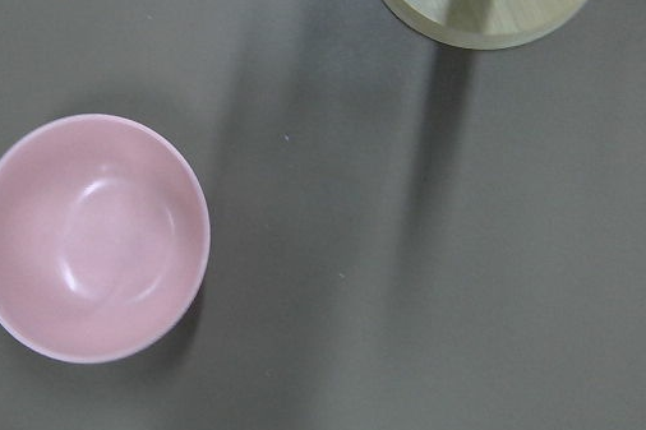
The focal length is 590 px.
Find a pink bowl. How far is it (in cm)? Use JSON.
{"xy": [91, 226], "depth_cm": 37.4}
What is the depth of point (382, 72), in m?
0.37
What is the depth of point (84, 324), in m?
0.35
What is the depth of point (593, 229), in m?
0.35
